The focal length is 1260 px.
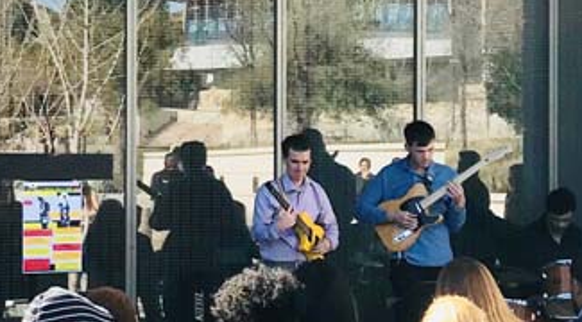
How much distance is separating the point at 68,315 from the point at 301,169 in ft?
14.0

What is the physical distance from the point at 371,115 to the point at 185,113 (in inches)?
52.5

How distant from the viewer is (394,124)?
885 centimetres

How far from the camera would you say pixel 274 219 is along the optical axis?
7.49 m

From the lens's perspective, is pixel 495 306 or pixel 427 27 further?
pixel 427 27

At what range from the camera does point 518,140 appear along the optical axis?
30.2 ft

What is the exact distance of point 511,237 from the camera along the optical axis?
897cm

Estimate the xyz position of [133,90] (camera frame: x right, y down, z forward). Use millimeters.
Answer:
(-1026, -461, 8202)

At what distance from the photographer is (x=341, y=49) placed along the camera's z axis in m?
8.75

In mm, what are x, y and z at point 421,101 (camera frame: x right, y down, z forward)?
(912, -419, 8926)

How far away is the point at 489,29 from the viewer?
9128mm

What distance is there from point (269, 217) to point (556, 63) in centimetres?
290

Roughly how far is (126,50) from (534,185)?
313 centimetres

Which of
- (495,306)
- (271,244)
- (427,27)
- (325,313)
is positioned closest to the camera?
(495,306)

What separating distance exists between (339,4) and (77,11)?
1.83m

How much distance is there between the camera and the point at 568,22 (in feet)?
30.7

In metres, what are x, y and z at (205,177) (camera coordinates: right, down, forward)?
(-0.57, 0.11, 8.36)

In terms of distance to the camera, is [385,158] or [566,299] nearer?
[566,299]

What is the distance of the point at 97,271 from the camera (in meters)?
8.09

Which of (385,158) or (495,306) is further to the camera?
(385,158)

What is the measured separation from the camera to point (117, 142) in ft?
26.8

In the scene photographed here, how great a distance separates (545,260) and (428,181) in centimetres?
103

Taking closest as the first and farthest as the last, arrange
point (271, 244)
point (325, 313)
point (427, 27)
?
point (325, 313)
point (271, 244)
point (427, 27)
